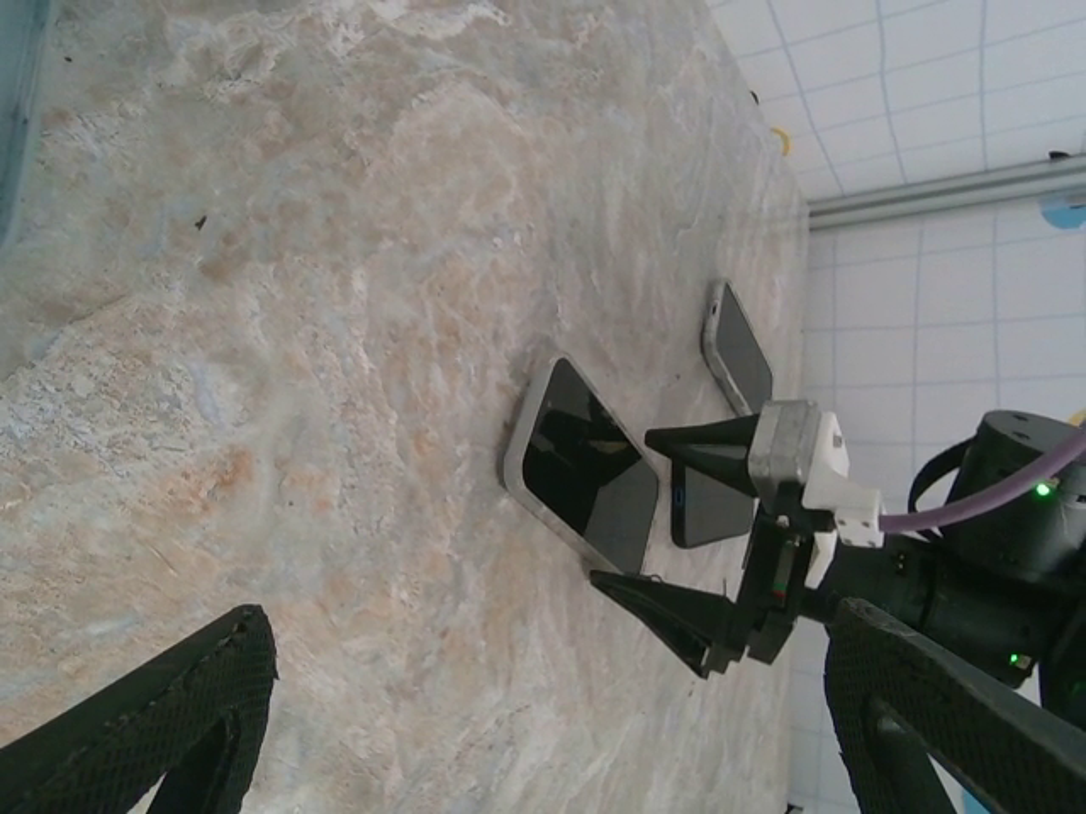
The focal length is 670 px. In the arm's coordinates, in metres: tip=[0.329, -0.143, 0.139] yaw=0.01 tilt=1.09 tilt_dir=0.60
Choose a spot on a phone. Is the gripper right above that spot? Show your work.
Phone: at (574, 470)
Where the gripper would land: (110, 554)
Offset right in the picture ~ 0.205 m
Offset up in the picture ~ 0.012 m
Picture right, in the arm's axes = (cos(yaw), sin(yaw)) = (cos(0.01), sin(0.01)) = (1.000, 0.010)
Picture up, in the arm's axes = (-sin(yaw), cos(yaw)) = (-0.010, 1.000)
Move = offset right * picture right + offset up * picture up = 0.205 * (1.000, 0.010) + 0.012 * (-0.010, 1.000) = (0.205, 0.014) m
Target = tip + move = (0.329, -0.143) + (0.205, 0.014) = (0.534, -0.129) m
Distance to move = sqrt(0.205**2 + 0.014**2) = 0.205 m
Lined up (within 0.02 m)? 0.205 >= 0.02, so no
